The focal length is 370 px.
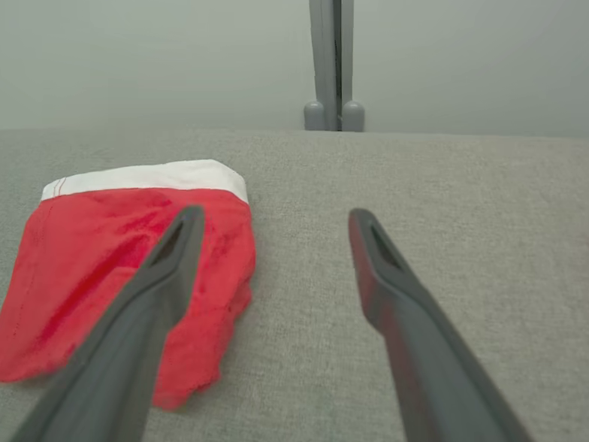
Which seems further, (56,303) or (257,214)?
(257,214)

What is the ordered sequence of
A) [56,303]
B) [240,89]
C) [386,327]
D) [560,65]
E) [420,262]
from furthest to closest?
[240,89] > [560,65] > [420,262] > [56,303] > [386,327]

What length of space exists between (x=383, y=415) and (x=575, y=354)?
4.36 inches

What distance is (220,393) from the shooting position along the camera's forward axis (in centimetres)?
20.5

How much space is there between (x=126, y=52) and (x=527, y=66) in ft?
2.25

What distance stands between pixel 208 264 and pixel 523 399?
0.591 feet

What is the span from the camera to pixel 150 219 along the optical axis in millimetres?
244

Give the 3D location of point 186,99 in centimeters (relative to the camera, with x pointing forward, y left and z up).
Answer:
(71.4, 21.7, 24.5)

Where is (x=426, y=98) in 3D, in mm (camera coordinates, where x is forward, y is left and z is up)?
(608, -219, 206)

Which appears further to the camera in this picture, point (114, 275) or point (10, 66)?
point (10, 66)

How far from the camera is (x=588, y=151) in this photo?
331 millimetres

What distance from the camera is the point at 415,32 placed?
538 mm

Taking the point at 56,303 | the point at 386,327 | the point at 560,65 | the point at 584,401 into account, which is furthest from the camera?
the point at 560,65

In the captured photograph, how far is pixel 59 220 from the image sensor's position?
24.4cm

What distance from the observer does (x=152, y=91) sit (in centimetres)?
72.0

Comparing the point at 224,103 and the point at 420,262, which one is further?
the point at 224,103

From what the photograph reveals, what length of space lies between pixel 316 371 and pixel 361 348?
29 millimetres

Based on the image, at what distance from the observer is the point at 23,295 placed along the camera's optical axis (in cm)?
21.9

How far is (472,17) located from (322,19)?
0.22 m

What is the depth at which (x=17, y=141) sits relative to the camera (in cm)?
45.6

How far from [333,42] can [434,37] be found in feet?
0.50

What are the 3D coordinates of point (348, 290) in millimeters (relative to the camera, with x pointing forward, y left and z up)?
(241, -35, -44)

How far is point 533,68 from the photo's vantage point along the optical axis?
1.762 feet
